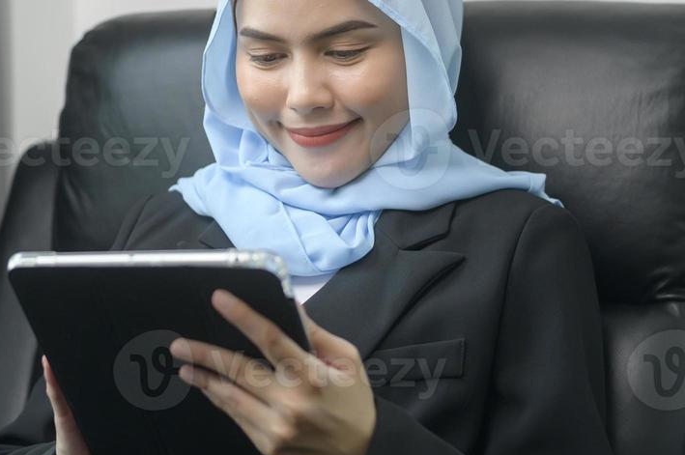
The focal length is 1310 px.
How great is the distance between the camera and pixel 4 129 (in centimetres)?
231

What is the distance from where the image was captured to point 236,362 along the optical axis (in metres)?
1.05

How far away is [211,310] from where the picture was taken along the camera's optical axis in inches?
40.4

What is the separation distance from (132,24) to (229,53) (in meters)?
0.27

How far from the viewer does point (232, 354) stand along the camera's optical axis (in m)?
1.05

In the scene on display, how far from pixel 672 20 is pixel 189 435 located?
732 mm

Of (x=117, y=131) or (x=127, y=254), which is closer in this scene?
(x=127, y=254)

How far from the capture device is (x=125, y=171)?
168 cm

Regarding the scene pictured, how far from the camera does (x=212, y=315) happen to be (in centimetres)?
103

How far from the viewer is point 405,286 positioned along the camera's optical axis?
1317 millimetres

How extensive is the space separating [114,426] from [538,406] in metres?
0.39

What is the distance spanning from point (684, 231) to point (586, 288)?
0.17 meters

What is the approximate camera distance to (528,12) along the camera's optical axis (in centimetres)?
156

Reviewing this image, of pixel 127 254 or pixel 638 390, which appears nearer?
pixel 127 254

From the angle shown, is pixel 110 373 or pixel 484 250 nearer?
pixel 110 373

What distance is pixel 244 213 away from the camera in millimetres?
1423

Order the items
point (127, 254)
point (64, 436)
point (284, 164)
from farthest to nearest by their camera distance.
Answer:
point (284, 164) → point (64, 436) → point (127, 254)

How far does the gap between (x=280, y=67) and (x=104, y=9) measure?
98 centimetres

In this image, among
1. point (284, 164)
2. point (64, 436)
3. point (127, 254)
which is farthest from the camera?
point (284, 164)

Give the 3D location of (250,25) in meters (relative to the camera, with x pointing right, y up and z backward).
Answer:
(-0.10, 0.21, -1.38)

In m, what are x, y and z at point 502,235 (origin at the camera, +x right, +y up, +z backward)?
(0.16, -0.01, -1.34)

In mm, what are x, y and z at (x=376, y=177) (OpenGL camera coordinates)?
(36, 54, -1411)

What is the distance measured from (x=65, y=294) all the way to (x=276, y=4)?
434 millimetres
